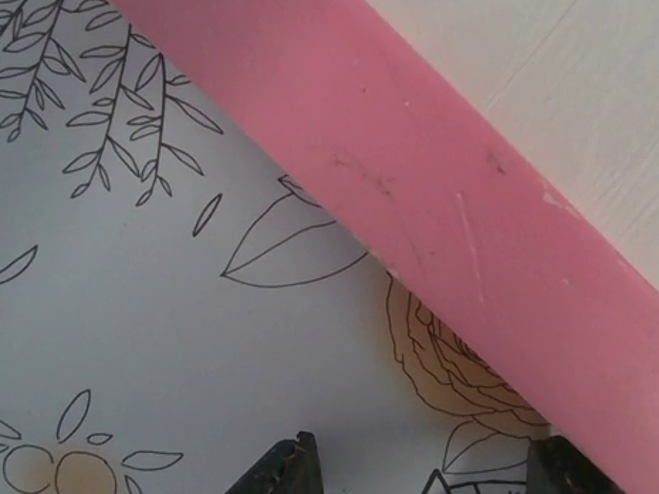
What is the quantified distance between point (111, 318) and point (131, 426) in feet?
0.06

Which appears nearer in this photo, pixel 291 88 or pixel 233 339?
pixel 291 88

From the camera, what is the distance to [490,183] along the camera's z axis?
7.5cm

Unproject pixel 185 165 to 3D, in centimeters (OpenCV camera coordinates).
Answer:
(-2.1, -1.2, 9.6)

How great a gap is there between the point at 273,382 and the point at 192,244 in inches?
0.98

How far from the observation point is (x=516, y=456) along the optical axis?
0.308 feet

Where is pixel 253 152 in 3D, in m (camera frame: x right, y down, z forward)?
(-0.011, -0.014, 0.093)

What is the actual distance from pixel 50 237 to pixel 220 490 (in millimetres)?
49

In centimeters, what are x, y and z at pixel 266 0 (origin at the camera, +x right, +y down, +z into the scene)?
(-0.7, -3.0, 7.6)

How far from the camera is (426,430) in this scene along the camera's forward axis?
0.315 feet

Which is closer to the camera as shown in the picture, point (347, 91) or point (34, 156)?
point (347, 91)

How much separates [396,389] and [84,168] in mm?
59

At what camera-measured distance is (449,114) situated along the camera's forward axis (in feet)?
0.24

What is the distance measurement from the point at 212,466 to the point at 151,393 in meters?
0.02

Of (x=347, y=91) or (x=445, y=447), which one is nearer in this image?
(x=347, y=91)

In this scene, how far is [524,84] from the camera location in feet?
0.27

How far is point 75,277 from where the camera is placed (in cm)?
10.2

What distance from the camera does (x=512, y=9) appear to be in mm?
82

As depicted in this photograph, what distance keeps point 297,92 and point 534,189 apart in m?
0.03

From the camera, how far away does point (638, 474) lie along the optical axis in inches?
3.16

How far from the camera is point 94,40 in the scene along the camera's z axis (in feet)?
0.31
